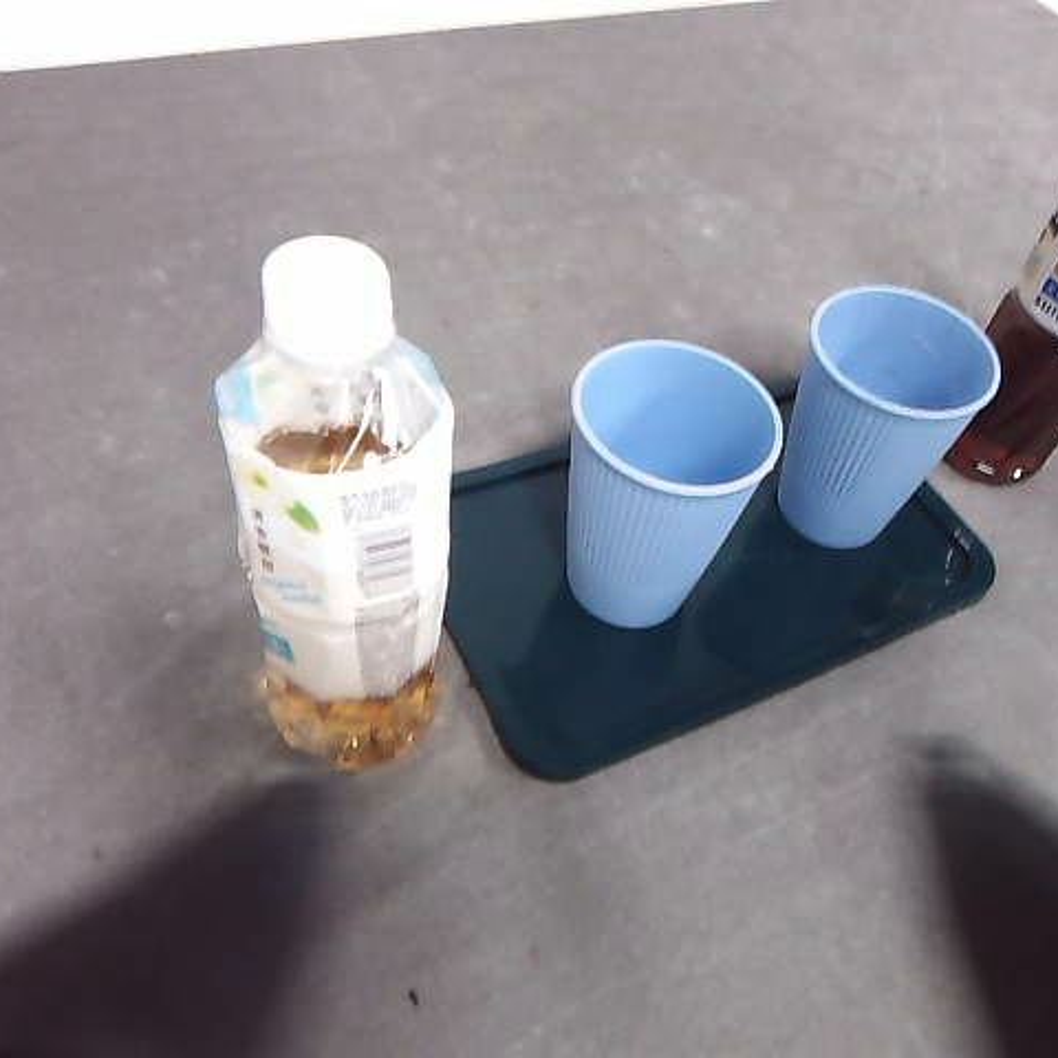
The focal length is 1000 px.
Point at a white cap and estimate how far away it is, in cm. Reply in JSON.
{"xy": [329, 314], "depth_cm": 24.9}
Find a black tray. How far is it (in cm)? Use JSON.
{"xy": [583, 693], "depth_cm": 42.2}
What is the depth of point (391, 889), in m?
0.363
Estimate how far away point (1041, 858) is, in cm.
9.4
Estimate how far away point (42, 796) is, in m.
0.363
